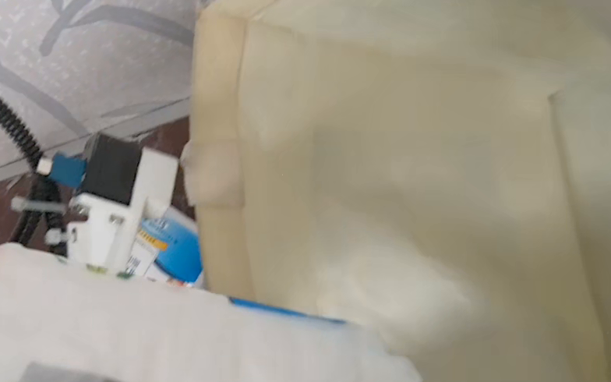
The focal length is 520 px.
camera proximity point (x=114, y=231) vs point (x=212, y=112) = point (x=114, y=231)
sensor-to-point (x=356, y=37) distance = 0.329 m
Euclidean distance point (x=212, y=112) to point (x=254, y=44) = 0.046 m
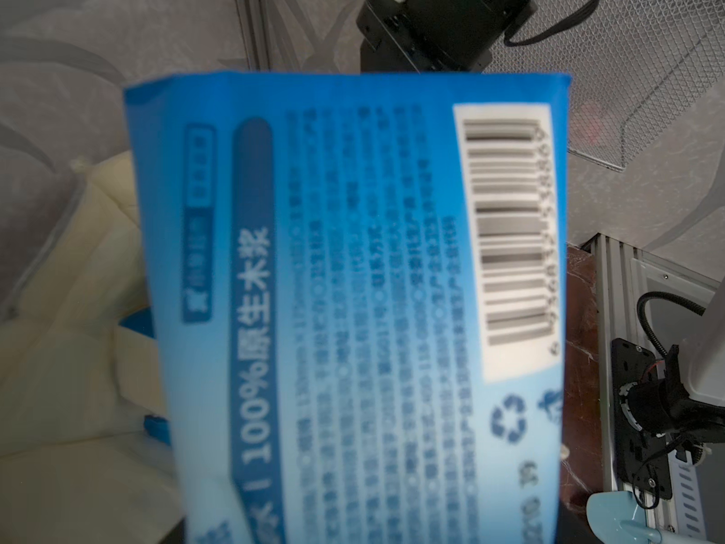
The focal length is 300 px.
camera proximity point (x=551, y=204) vs point (x=98, y=128) = point (x=551, y=204)
sensor-to-point (x=659, y=317) distance = 0.512 m
Euclidean distance point (x=701, y=349) to point (x=636, y=166) = 0.319 m
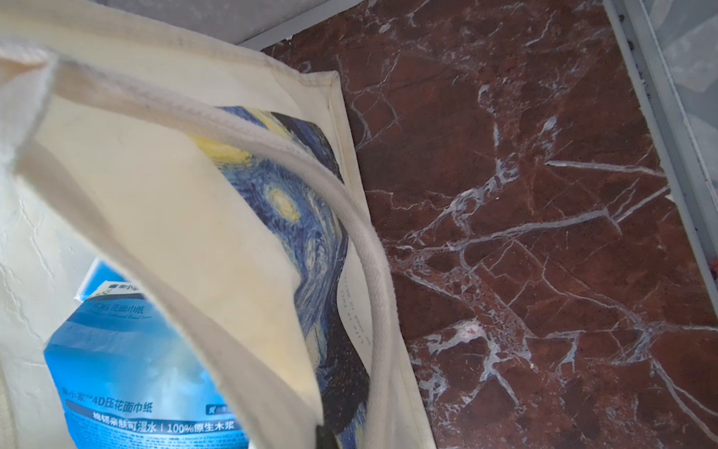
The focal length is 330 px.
sensor-to-point (x=606, y=271) distance = 0.317 m
Euclidean distance point (x=562, y=356) to point (x=613, y=204) = 0.129 m
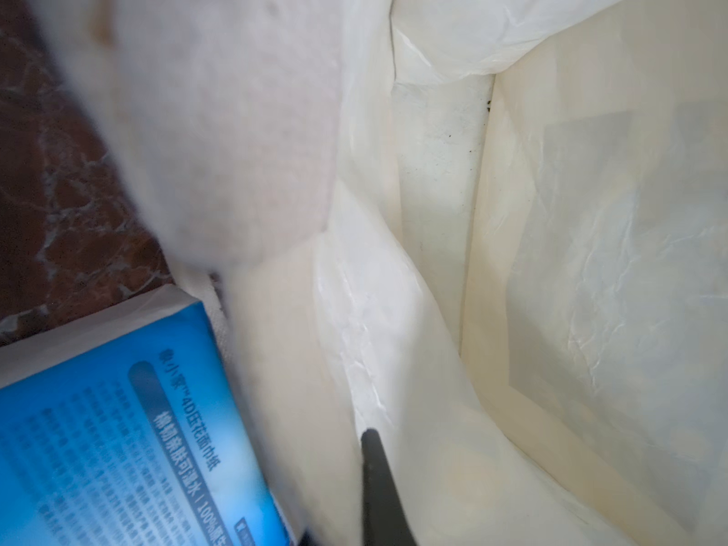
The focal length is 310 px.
sensor-to-point (x=437, y=69) distance = 0.198 m
Euclidean distance point (x=52, y=291) to point (x=658, y=327) = 0.320 m
